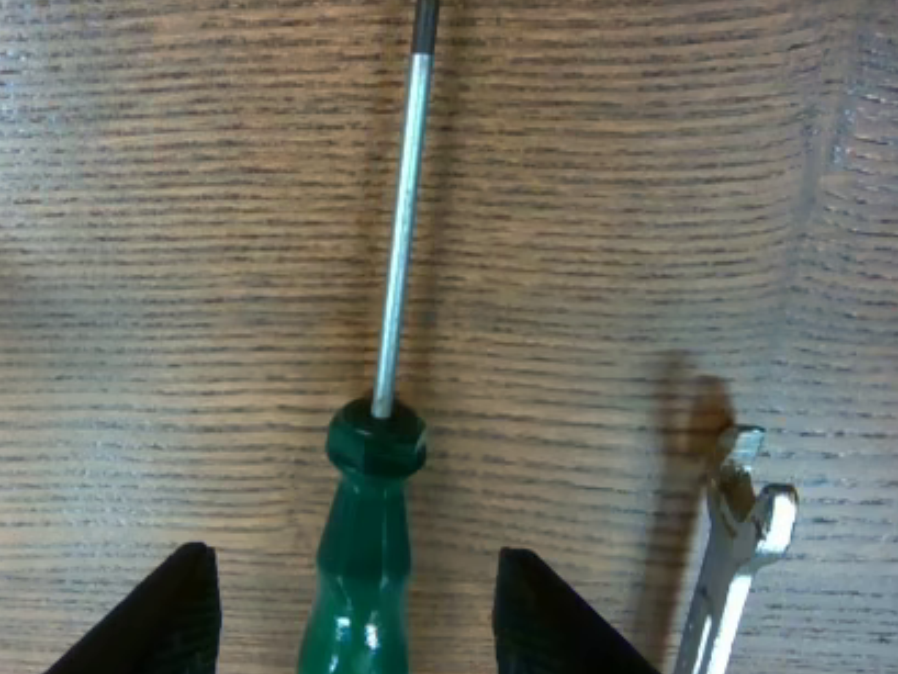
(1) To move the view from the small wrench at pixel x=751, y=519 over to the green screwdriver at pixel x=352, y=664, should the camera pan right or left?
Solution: left
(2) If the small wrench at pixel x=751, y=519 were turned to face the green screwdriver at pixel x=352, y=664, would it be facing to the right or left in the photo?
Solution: left
